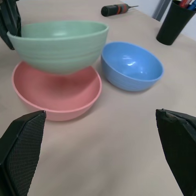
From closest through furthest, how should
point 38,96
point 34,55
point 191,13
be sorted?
1. point 34,55
2. point 38,96
3. point 191,13

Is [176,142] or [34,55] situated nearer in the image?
[176,142]

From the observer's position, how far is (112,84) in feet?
1.155

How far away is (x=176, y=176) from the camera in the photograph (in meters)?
0.078

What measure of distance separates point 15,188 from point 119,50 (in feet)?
1.183

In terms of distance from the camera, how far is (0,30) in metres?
0.192

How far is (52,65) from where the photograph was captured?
0.200 m

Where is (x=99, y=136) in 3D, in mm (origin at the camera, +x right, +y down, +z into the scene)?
(1, 62, 260)

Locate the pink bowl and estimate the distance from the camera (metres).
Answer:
[60, 96], 0.286 metres

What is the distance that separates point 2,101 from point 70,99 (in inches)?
4.43

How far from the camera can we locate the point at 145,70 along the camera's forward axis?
0.391 m

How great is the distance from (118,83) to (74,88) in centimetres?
8.5

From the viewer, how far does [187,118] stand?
7.7 centimetres

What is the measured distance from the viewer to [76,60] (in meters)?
0.204

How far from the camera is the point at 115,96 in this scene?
1.083 feet

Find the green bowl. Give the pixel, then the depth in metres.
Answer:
(60,45), 0.181 metres

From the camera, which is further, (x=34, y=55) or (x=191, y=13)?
(x=191, y=13)

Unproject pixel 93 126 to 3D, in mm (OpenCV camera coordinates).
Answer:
(-8, 47, 270)

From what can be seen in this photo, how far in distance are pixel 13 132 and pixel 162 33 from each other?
59.9 cm
